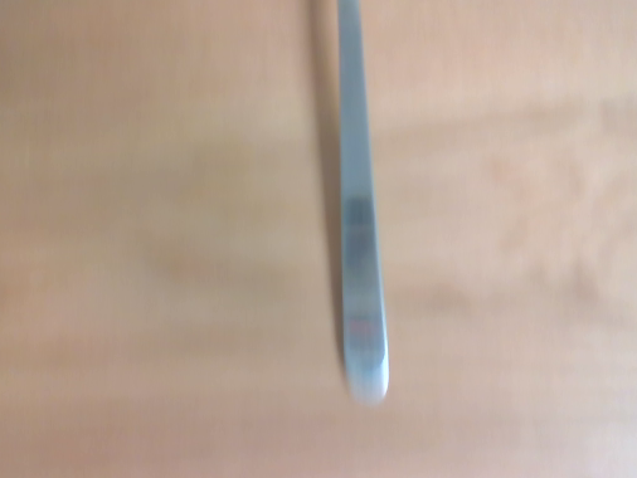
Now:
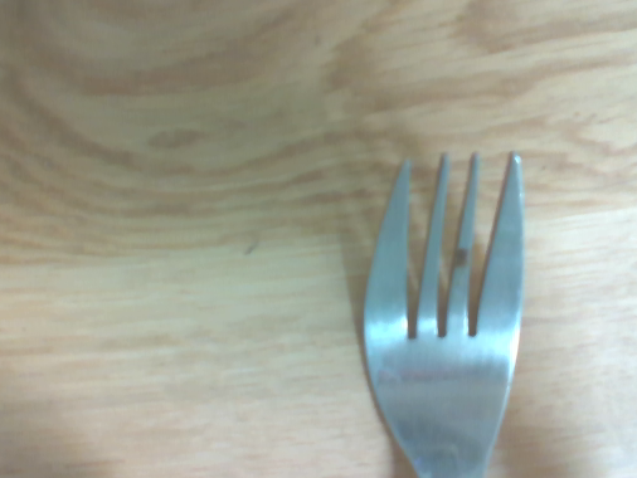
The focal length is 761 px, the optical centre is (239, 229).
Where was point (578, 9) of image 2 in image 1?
out of view
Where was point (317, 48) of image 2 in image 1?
out of view
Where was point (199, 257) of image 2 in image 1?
out of view
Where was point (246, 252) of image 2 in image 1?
out of view
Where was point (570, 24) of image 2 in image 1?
out of view
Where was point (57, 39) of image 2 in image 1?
out of view
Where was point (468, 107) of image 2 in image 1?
out of view
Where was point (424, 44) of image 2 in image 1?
out of view
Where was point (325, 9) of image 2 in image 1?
out of view
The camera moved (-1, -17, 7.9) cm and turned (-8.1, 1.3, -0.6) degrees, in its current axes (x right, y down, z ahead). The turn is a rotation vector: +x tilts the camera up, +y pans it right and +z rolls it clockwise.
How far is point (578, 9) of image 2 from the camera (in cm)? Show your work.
Match in image 1: out of view, so can't triangulate
Depth by eye ≈ 14.7 cm
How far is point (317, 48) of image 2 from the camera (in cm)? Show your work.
Match in image 1: out of view, so can't triangulate
Depth by eye ≈ 14.7 cm
